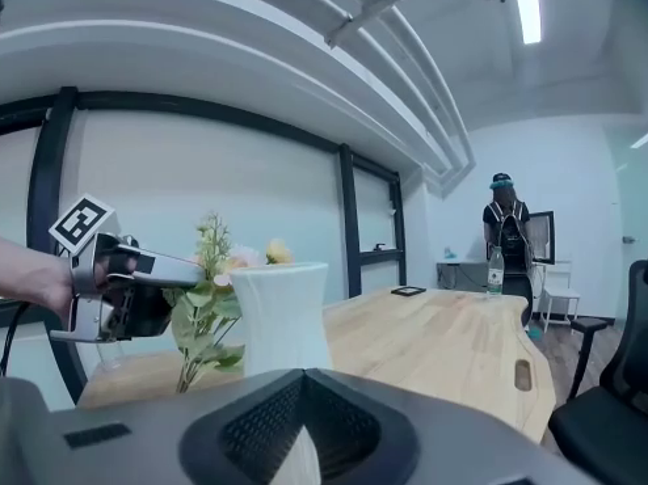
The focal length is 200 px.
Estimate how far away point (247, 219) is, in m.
1.02
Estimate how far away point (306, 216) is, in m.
1.27
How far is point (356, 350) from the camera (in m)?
0.46
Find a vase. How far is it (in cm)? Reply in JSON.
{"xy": [281, 298], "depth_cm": 12.7}
